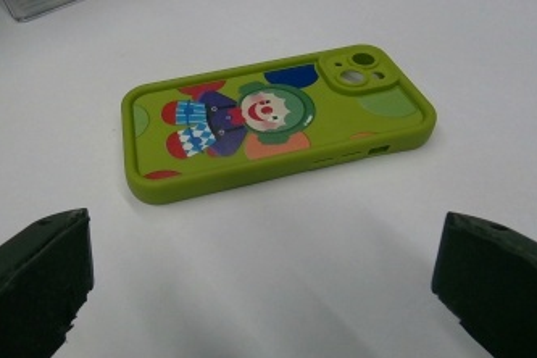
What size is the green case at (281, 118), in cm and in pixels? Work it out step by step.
True size ≈ 14.9 cm
Edge pixels: (124, 150), (418, 91)
Size in the image = √((418 - 124)² + (150 - 91)²) = 300 px
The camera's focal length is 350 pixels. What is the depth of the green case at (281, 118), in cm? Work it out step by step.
Depth = focal length · true size / size in the image = 350 · 14.9 / 300 = 17.4 cm
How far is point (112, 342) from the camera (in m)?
0.13
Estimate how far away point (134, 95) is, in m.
0.19
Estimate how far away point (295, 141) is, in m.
0.17
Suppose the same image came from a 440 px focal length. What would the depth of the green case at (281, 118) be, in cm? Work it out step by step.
Depth = focal length · true size / size in the image = 440 · 14.9 / 300 = 21.9 cm
